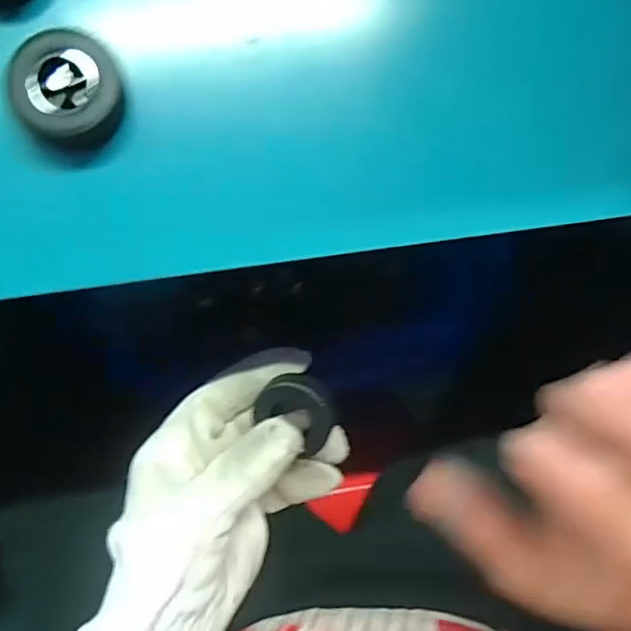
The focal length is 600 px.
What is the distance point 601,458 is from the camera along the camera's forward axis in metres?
0.168

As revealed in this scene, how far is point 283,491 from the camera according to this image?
0.992 feet

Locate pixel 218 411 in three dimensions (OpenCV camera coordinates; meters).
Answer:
(-0.049, 0.046, 0.290)

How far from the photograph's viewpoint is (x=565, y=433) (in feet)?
0.558

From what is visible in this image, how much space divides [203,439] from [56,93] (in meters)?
0.167

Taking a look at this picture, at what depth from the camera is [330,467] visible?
29.7 cm

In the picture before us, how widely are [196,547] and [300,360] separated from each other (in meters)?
0.099

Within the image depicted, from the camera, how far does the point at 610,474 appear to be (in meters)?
0.168

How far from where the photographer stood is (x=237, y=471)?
0.857ft

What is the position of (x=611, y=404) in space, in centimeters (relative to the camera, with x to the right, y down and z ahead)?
(7.9, 2.3, 17.2)

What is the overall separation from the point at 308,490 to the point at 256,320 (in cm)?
58.8

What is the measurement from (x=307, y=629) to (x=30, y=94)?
0.916 feet

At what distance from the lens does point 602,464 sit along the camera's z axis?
0.552ft

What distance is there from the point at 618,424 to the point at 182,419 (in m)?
0.191

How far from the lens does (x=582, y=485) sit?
0.554ft

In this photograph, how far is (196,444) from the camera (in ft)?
0.933

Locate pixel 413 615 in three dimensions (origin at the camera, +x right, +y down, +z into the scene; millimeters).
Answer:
(48, 152, 320)
